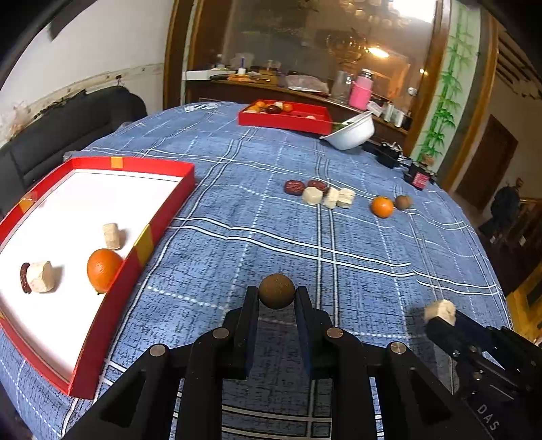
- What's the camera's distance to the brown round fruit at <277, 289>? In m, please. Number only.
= 0.112
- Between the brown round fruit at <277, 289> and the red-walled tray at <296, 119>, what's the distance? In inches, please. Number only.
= 18.2
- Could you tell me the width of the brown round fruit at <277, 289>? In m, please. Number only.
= 0.021
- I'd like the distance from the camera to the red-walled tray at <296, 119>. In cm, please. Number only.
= 44.3
